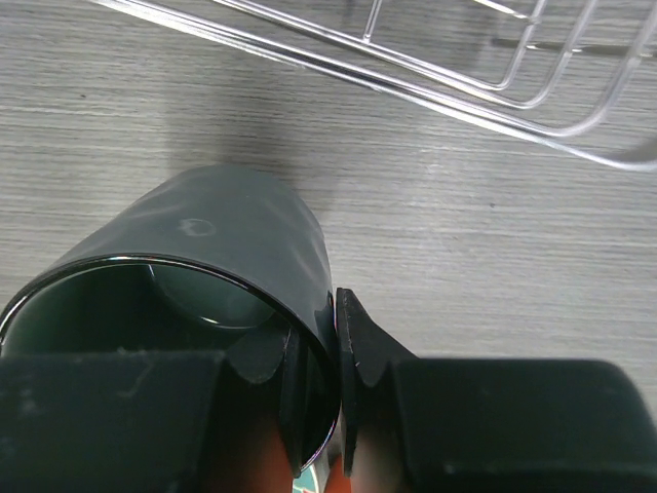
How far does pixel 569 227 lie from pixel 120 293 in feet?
0.747

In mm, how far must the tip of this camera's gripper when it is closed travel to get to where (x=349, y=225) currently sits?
81

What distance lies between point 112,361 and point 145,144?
195mm

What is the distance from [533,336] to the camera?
0.258 m

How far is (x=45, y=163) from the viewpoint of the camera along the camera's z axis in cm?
20.6

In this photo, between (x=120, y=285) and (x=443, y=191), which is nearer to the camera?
(x=120, y=285)

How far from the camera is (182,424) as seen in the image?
3.4 centimetres

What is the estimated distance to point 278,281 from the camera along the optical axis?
100mm

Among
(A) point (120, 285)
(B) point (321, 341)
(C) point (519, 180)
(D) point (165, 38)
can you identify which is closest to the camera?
(B) point (321, 341)

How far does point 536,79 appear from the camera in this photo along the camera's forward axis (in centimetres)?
19.3

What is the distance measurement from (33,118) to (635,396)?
249 mm

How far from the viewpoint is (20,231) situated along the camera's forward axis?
0.221 m

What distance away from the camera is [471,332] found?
256 mm

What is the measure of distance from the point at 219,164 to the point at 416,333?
0.512 ft

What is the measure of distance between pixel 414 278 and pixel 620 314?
137mm

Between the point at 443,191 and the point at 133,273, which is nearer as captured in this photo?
the point at 133,273

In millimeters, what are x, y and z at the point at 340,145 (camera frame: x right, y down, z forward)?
(5, -51, 205)

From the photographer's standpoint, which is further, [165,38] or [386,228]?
[386,228]

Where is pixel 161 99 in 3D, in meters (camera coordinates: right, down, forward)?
(-0.082, -0.071, 0.194)

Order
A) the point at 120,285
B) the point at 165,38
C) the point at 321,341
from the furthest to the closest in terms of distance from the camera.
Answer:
the point at 165,38 → the point at 120,285 → the point at 321,341

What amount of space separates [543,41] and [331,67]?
0.328 feet

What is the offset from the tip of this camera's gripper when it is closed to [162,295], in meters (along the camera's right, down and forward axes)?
(-0.065, 0.002, 0.012)

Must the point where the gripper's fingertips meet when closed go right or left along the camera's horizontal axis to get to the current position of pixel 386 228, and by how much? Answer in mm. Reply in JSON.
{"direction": "right", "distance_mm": 34}

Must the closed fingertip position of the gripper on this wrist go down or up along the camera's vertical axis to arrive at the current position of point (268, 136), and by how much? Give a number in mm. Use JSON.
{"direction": "up", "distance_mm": 73}

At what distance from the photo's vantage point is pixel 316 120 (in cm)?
20.0

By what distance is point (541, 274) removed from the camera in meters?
0.239

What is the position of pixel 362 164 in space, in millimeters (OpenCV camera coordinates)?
(17, -42, 209)
